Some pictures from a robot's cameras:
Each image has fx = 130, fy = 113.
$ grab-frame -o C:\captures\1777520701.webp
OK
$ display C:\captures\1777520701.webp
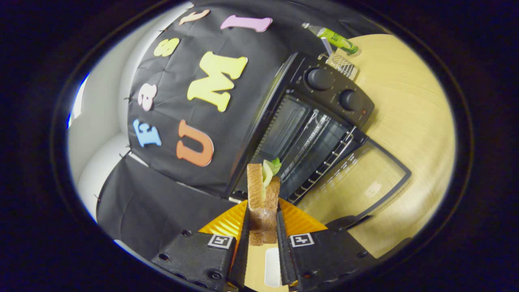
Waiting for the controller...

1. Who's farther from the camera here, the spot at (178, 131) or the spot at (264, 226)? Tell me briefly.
The spot at (178, 131) is deeper.
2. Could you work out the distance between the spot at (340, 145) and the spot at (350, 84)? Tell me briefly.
It comes to 12.4 centimeters.
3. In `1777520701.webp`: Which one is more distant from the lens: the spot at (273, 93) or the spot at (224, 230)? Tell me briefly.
The spot at (273, 93) is deeper.
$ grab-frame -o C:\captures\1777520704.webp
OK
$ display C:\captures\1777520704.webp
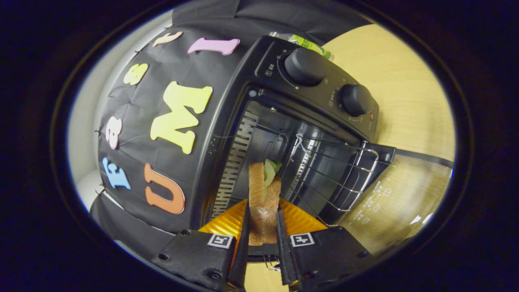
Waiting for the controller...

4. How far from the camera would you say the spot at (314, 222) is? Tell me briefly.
Roughly 8.4 centimeters from the viewpoint.
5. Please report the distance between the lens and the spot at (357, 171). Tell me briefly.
Around 12.7 centimeters.
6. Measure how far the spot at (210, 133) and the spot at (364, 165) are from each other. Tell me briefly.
I'd say 16.0 centimeters.
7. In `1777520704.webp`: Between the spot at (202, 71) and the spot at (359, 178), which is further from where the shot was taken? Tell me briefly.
The spot at (202, 71) is more distant.
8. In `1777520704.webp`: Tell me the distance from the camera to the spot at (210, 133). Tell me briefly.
Estimated at 8.3 centimeters.
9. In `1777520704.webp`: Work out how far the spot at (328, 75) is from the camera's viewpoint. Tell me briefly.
8.6 centimeters, roughly.
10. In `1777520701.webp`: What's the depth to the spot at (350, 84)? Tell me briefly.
Depth: 13.8 centimeters.
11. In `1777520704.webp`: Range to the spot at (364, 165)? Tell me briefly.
About 11.8 centimeters.
